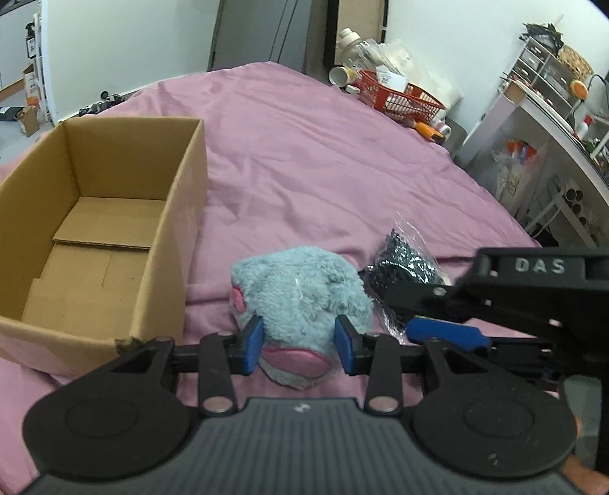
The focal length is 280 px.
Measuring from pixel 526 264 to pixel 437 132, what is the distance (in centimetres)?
60.5

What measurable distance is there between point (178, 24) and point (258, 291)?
1531 millimetres

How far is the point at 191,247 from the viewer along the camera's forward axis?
7.86 inches

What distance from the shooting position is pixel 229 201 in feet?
0.910

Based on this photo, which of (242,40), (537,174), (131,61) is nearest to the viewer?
(537,174)

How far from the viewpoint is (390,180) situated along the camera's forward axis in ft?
1.213

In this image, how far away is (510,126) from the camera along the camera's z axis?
0.678 meters

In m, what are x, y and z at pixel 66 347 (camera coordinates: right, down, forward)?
(-0.097, 0.039, 0.082)

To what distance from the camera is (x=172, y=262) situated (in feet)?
0.477

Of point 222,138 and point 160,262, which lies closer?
point 160,262

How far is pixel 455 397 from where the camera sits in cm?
5.6

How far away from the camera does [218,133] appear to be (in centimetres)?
34.8

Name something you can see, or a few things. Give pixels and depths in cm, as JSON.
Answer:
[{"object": "black bag", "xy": [404, 263], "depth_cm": 22.3}, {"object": "red basket", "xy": [400, 101], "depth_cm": 53.6}, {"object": "purple sheet", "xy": [305, 160], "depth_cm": 35.2}, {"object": "fluffy grey-blue plush toy", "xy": [301, 293], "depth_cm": 14.6}]

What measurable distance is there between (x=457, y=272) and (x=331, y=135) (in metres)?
0.267

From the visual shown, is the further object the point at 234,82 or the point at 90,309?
the point at 234,82

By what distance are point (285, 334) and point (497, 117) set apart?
604mm

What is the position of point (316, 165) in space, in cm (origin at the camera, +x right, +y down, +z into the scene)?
(2.0, -11.1, 34.9)

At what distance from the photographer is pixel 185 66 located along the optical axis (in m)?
1.212
